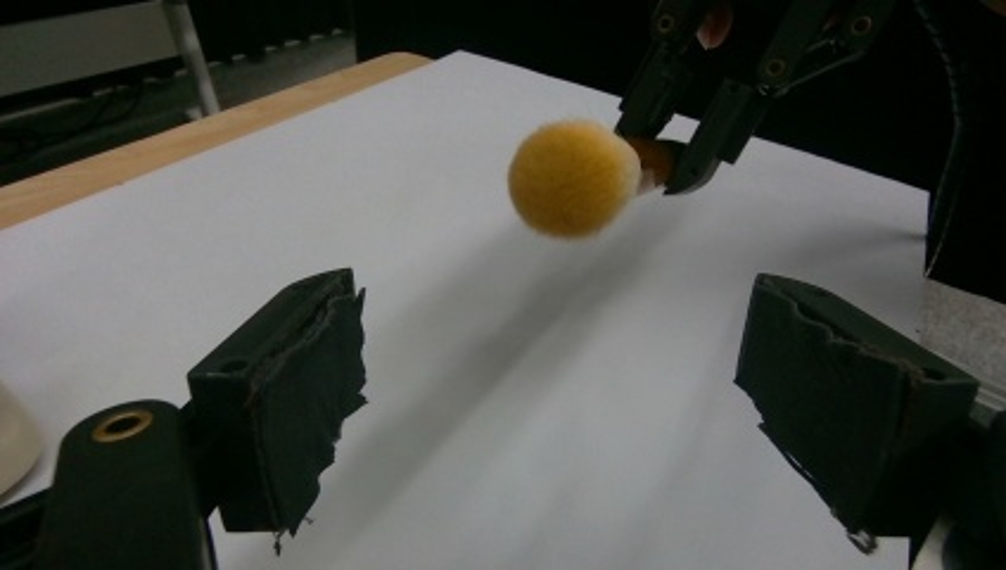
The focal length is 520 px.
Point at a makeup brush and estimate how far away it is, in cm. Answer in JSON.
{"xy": [582, 169], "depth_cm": 10.8}
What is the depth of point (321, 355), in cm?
8.1
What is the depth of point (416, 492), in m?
0.211
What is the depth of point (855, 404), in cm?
7.0
